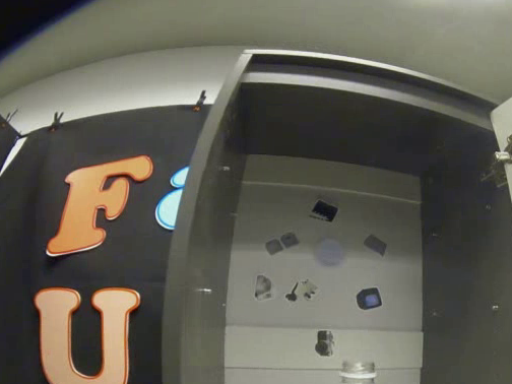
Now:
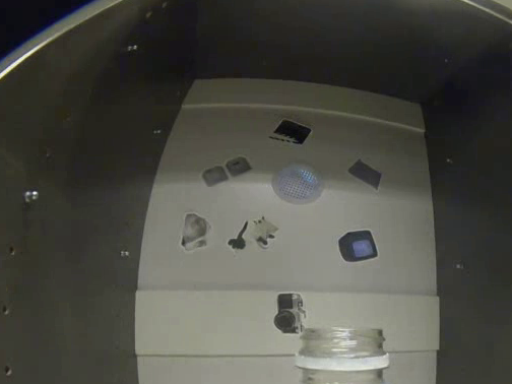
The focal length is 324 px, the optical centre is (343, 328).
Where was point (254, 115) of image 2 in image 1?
[297, 194]
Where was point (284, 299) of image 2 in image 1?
[321, 334]
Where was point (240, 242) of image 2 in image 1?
[293, 296]
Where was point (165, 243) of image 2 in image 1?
[243, 294]
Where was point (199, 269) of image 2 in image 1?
[266, 313]
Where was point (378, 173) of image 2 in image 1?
[384, 243]
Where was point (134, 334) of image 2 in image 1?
[223, 354]
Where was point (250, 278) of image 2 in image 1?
[299, 320]
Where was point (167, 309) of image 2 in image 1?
[245, 338]
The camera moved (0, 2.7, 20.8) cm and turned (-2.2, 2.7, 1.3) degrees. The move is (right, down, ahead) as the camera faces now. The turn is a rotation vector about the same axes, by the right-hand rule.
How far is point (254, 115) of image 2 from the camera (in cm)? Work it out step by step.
Same point in image 1: (297, 194)
Lens distortion: too large to triangulate
Depth by eye ≈ 34.4 cm
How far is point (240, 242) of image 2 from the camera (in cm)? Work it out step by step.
Same point in image 1: (293, 296)
Lens distortion: too large to triangulate
Depth by eye ≈ 34.6 cm
